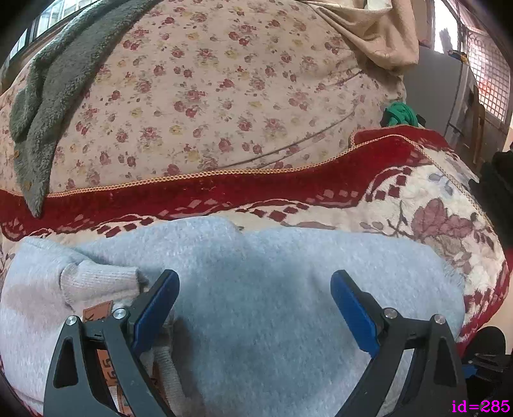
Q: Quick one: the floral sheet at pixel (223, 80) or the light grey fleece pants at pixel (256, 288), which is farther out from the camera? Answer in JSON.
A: {"answer": "floral sheet"}
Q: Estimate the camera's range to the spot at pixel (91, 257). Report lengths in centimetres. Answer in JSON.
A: {"answer_cm": 14.9}
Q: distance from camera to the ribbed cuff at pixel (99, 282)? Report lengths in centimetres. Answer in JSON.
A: {"answer_cm": 9.5}
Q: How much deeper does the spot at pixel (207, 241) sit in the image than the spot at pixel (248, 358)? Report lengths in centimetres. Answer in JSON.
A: {"answer_cm": 6.6}
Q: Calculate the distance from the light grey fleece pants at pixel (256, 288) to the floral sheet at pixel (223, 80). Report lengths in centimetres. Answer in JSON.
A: {"answer_cm": 40.9}
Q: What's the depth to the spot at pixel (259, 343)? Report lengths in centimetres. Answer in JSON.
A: {"answer_cm": 11.9}
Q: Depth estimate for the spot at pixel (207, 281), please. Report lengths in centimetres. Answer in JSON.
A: {"answer_cm": 15.2}
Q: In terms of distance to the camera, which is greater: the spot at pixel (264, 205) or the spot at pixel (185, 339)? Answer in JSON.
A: {"answer": "spot at pixel (264, 205)"}
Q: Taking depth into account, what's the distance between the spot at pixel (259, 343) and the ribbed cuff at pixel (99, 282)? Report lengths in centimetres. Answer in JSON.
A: {"answer_cm": 11.9}
